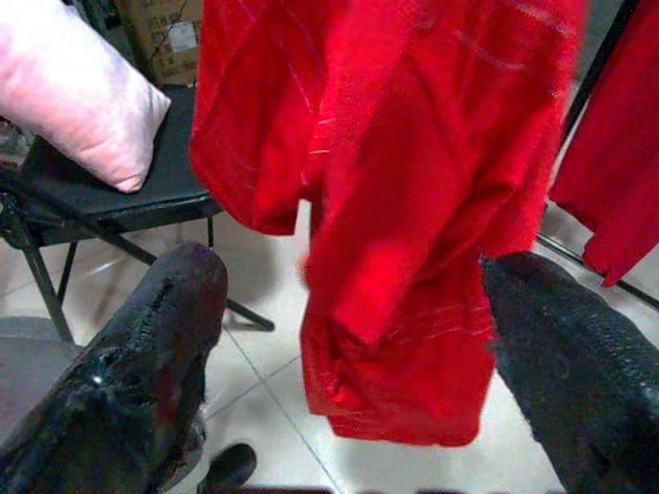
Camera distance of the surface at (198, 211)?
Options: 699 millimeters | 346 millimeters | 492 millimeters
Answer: 699 millimeters
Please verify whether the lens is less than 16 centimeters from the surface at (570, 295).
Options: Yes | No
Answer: Yes
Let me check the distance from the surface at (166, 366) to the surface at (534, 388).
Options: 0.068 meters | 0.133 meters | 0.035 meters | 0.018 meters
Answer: 0.068 meters
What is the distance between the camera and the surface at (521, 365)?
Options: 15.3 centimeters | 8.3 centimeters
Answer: 8.3 centimeters
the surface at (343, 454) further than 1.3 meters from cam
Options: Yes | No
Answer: No
